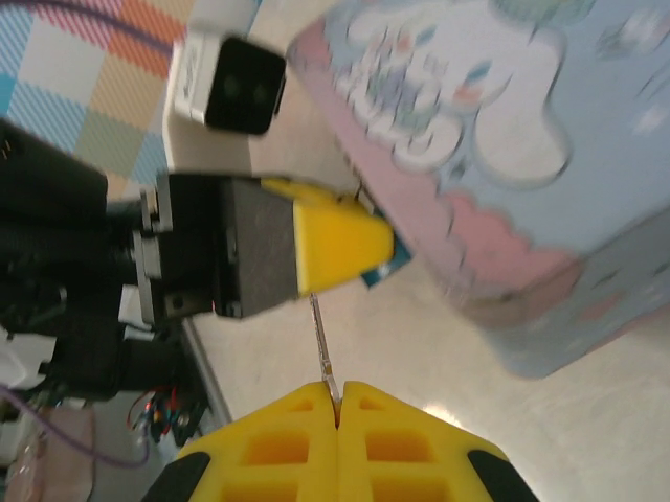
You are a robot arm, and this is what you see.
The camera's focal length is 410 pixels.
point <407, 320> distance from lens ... 251 millimeters.
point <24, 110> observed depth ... 583 millimeters.
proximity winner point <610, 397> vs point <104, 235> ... Point <610, 397>.
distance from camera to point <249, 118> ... 194 millimeters.
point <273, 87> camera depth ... 197 millimeters.
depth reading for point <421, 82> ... 122 millimeters.
